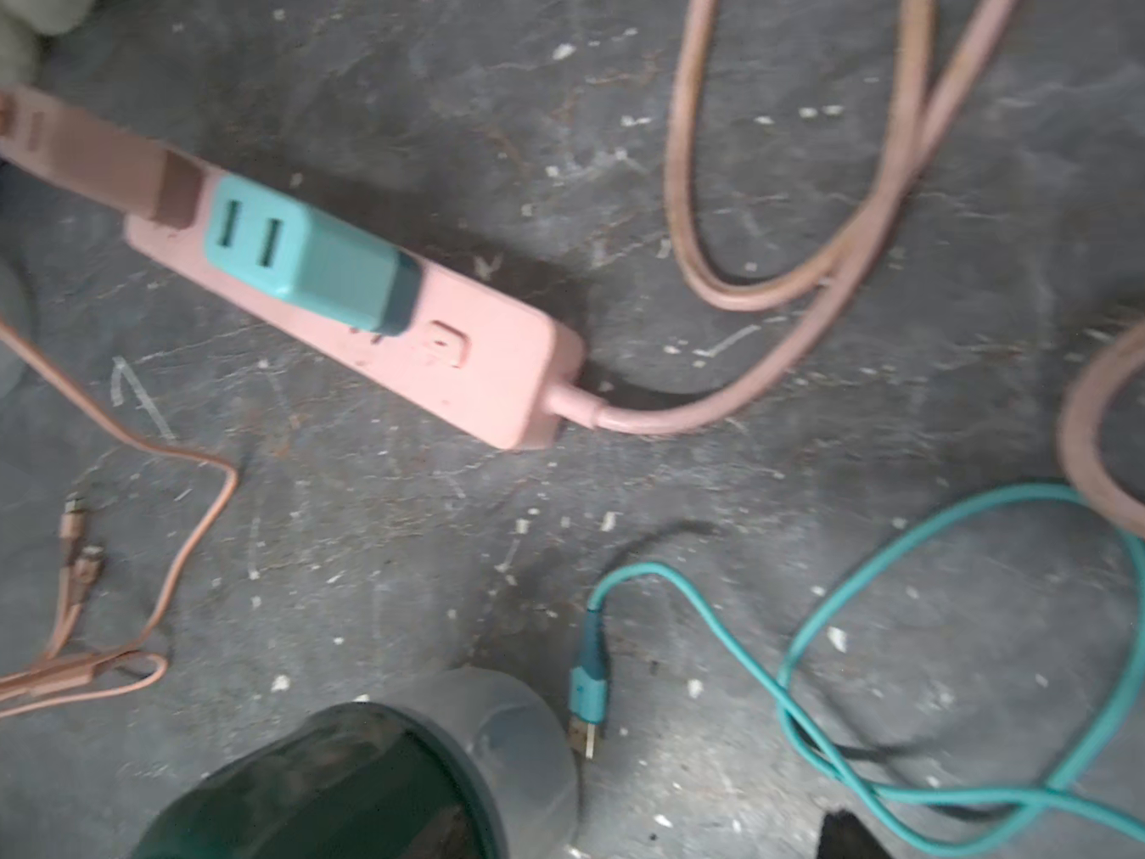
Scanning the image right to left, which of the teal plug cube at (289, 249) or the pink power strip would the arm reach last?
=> The teal plug cube
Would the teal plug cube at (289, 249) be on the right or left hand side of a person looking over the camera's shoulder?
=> Left
